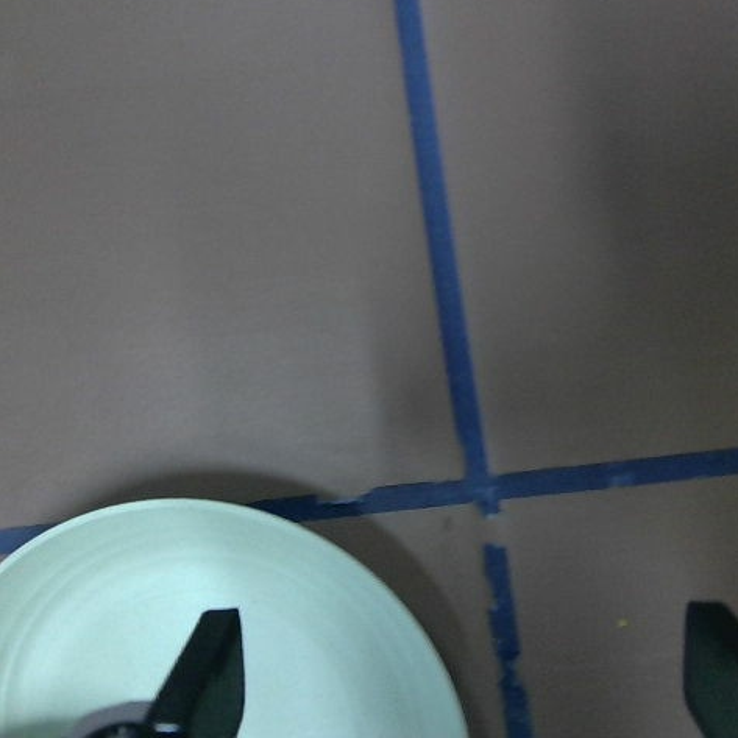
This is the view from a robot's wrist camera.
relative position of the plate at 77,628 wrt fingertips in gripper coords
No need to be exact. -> Move 139 millimetres left, 57 millimetres down and 113 millimetres forward.
